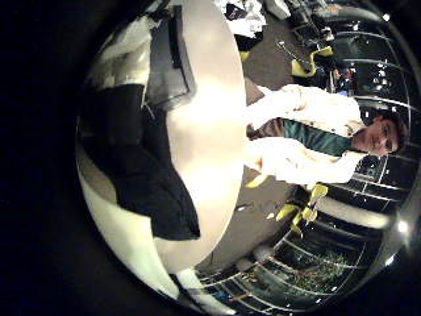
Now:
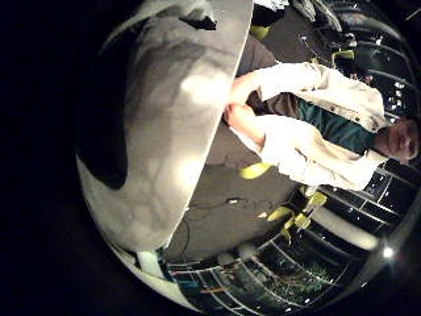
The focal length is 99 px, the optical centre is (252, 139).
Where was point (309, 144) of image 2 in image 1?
[297, 155]
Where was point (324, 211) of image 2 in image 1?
[328, 200]
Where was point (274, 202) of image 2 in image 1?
[278, 201]
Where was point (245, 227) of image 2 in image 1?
[256, 230]
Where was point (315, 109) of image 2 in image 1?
[297, 126]
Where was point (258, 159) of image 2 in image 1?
[258, 173]
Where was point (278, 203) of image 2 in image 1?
[282, 201]
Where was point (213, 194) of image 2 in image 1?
hidden
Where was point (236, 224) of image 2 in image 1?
[247, 229]
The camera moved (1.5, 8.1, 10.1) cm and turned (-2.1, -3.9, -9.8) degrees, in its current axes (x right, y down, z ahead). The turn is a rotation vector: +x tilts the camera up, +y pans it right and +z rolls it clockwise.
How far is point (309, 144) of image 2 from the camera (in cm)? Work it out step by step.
In image 1: (297, 155)
Lens distortion: too large to triangulate
Depth by eye: about 34.8 cm
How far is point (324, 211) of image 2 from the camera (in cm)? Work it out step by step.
In image 1: (328, 200)
Lens distortion: too large to triangulate
Depth by eye: about 221.2 cm
